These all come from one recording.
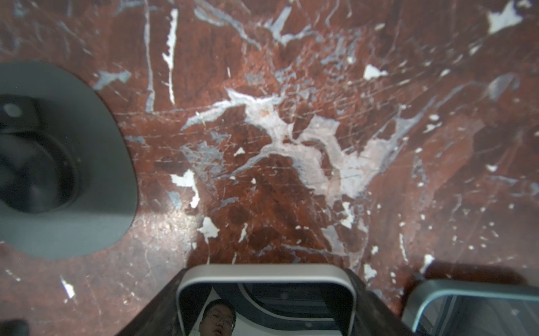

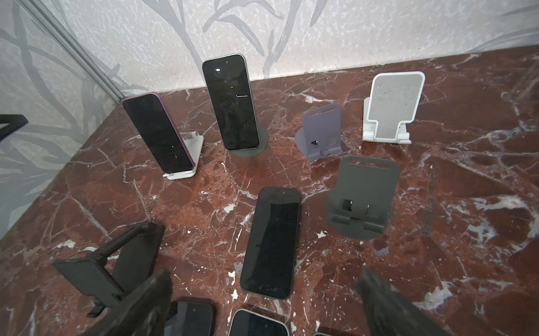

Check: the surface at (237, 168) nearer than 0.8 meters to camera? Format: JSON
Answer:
{"estimate": true}
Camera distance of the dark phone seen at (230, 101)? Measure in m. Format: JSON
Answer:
{"estimate_m": 0.319}
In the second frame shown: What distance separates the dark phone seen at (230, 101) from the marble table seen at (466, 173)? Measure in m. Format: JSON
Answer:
{"estimate_m": 0.365}
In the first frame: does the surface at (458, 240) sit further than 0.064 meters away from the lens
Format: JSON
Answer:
{"estimate": true}
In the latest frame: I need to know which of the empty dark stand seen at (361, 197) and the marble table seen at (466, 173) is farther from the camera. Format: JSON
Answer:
{"estimate": "marble table"}
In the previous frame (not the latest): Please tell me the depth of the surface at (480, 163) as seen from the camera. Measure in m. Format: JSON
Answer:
{"estimate_m": 0.083}
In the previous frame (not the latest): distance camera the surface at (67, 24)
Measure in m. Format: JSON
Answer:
{"estimate_m": 0.072}
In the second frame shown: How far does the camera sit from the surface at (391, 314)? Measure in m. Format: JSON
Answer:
{"estimate_m": 0.070}
